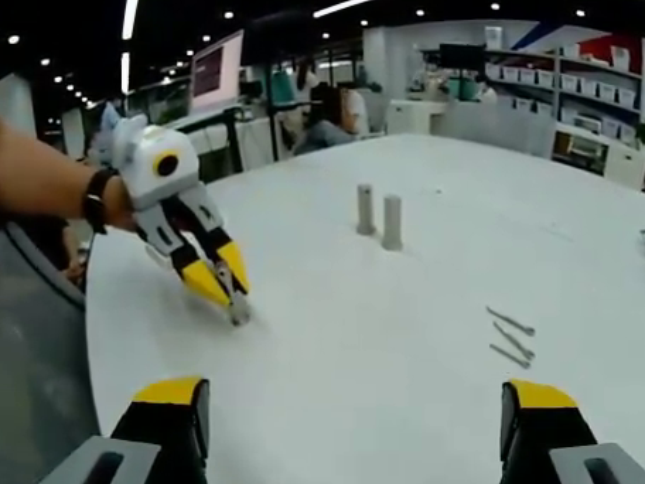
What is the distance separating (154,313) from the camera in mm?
289

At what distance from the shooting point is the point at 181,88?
4.872m

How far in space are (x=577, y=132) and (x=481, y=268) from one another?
3.422 meters

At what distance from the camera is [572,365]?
16.6cm

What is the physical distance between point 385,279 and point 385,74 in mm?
6051

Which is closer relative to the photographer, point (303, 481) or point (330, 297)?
point (303, 481)

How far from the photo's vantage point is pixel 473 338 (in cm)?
21.9

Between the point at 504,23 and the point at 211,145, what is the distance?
5348 millimetres

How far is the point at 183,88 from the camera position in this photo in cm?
489.2

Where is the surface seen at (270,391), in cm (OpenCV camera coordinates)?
(-4.0, 10.9, 19.9)

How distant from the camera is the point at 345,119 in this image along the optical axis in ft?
7.140

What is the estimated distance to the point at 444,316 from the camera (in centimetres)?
24.8

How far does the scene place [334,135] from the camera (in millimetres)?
2131

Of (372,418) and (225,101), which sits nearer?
(372,418)

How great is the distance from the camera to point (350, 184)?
0.595m

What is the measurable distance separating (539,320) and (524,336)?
1.20 inches

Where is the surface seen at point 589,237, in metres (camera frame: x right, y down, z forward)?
(0.416, -0.013, 0.333)

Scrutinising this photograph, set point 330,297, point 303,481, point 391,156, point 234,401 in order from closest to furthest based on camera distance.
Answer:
point 303,481 → point 234,401 → point 330,297 → point 391,156

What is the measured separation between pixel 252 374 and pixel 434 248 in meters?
0.256

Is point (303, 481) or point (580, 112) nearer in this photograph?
point (303, 481)

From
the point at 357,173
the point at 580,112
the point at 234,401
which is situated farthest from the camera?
the point at 580,112

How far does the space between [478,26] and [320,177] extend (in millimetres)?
5687

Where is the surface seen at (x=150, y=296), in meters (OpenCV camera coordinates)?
(-0.210, 0.063, 0.318)
